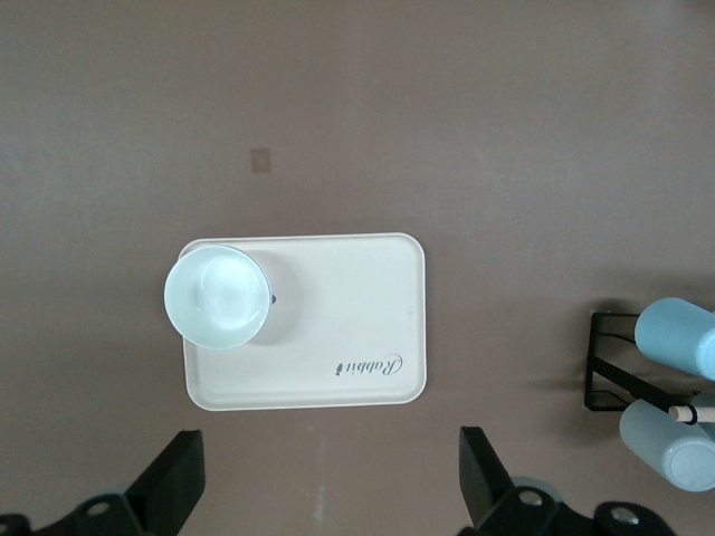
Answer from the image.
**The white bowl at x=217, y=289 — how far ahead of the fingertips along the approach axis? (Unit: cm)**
roughly 36.8 cm

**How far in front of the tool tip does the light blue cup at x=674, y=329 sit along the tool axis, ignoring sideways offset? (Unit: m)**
roughly 0.275 m

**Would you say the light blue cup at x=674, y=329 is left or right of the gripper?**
right

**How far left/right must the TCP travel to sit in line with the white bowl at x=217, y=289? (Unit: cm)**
16.6 cm left

